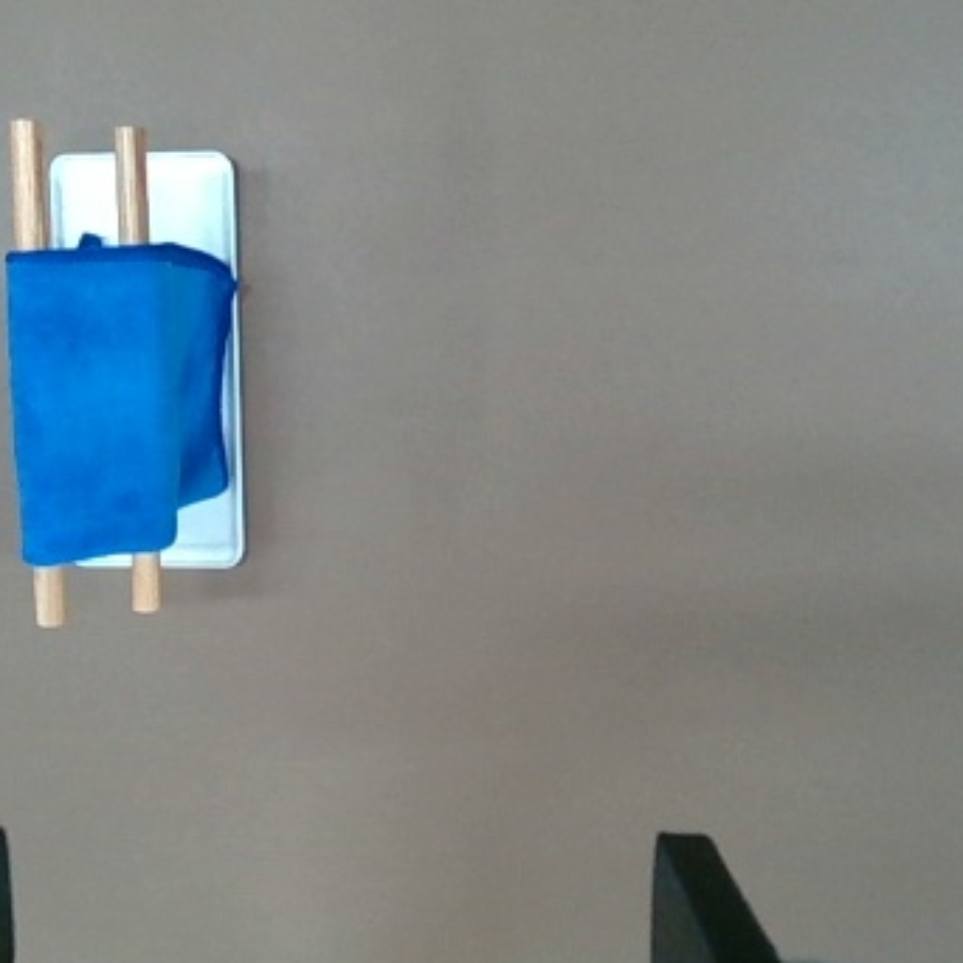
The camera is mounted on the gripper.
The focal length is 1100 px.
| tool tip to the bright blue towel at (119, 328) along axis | 37.1 cm |
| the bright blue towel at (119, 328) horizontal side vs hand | left |
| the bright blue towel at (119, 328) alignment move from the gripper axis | left 12.5 cm / up 10.7 cm |
